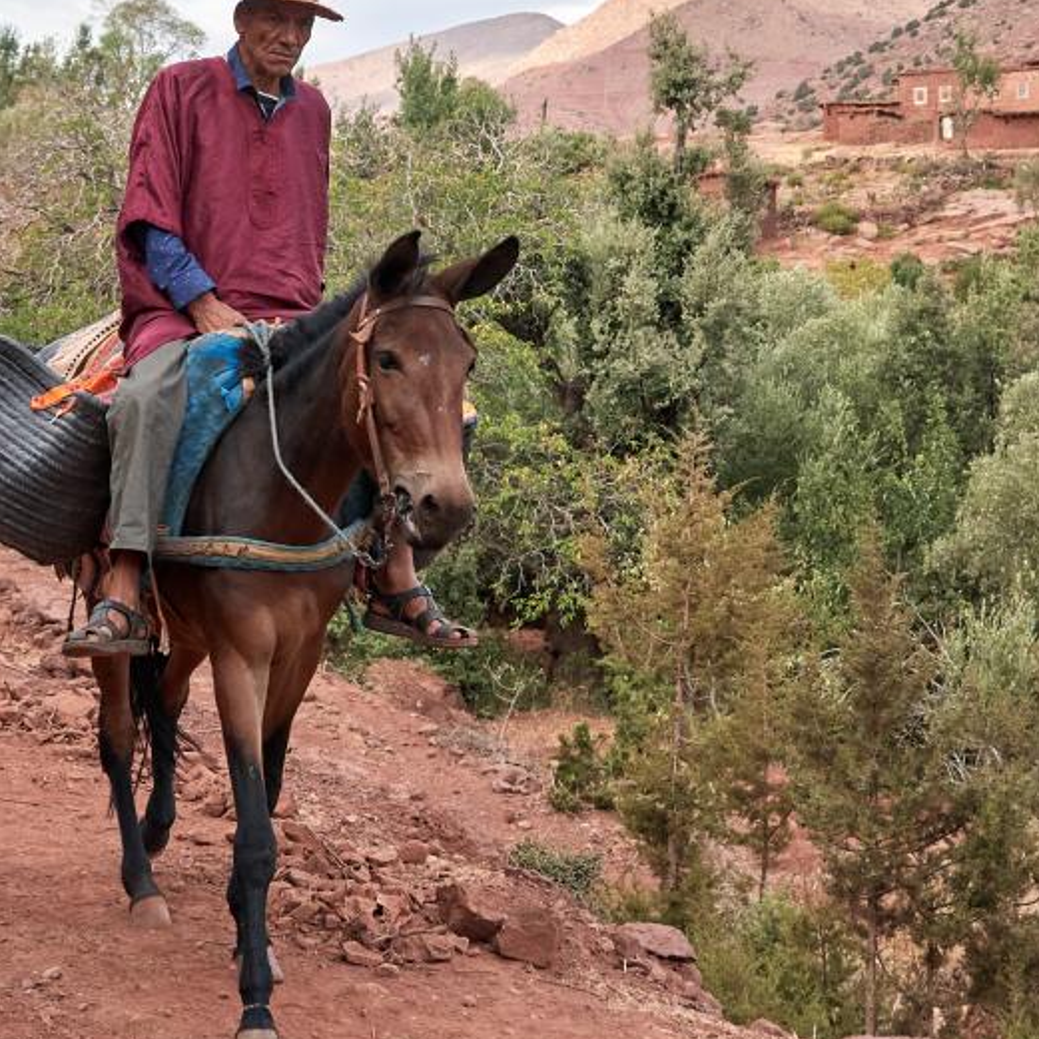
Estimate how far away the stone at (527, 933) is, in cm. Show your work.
Endpoints: (494, 937), (563, 937)
True size ≈ 27.9 cm
Size in the image = 563 - 494 = 69 px
Focal length ≈ 1630 px
Distance = focal length · true size / size in the image = 1630 · 27.9 / 69 = 659.1 cm
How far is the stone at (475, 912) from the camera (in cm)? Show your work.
Endpoints: (438, 912), (507, 912)
True size ≈ 27.6 cm
Size in the image = 507 - 438 = 69 px
Distance = focal length · true size / size in the image = 1630 · 27.6 / 69 = 652.0 cm
